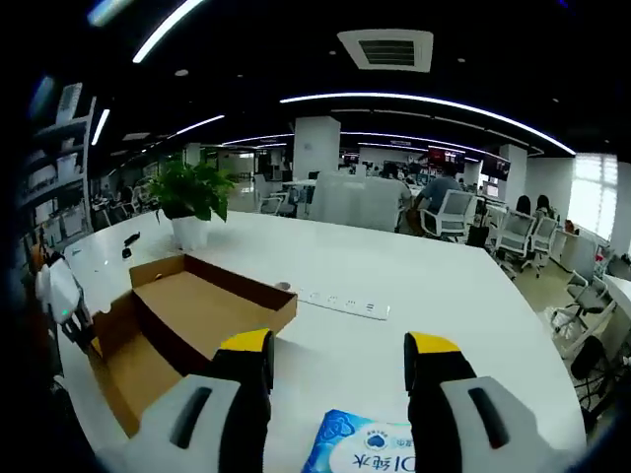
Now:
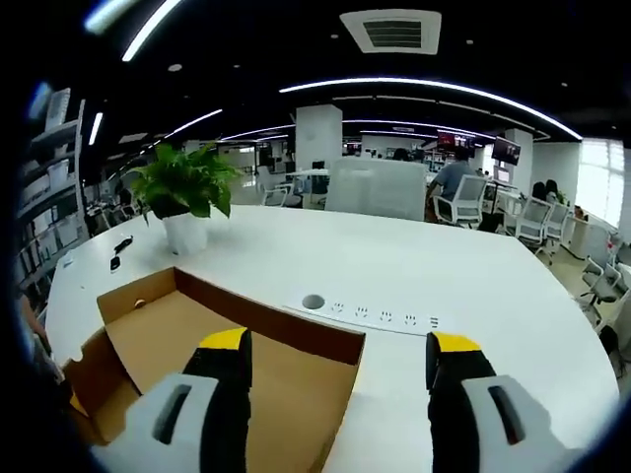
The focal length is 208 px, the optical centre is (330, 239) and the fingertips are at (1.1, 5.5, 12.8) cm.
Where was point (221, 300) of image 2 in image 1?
[224, 278]
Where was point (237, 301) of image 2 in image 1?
[237, 279]
